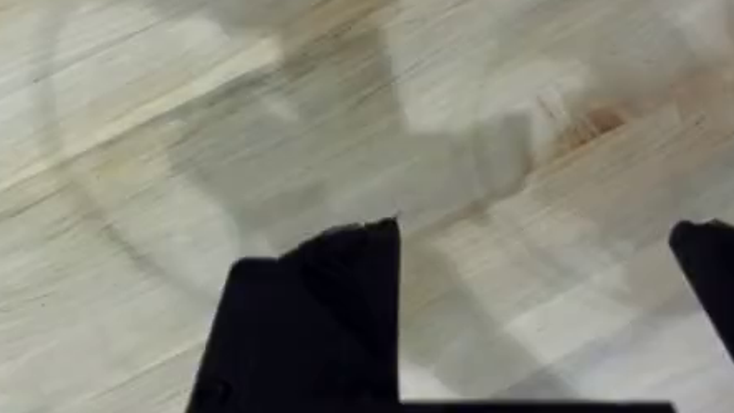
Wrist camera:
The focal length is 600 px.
Between pixel (x=443, y=262) and pixel (x=135, y=55), the one that comes first in depth is pixel (x=135, y=55).
The depth at pixel (x=507, y=130) is 39 cm.
The range from the camera to pixel (x=701, y=50) is 39 cm.
The vector from pixel (x=693, y=332) to pixel (x=701, y=50) has a length of 21 cm.
The camera is separated from pixel (x=693, y=332) by 44 cm.
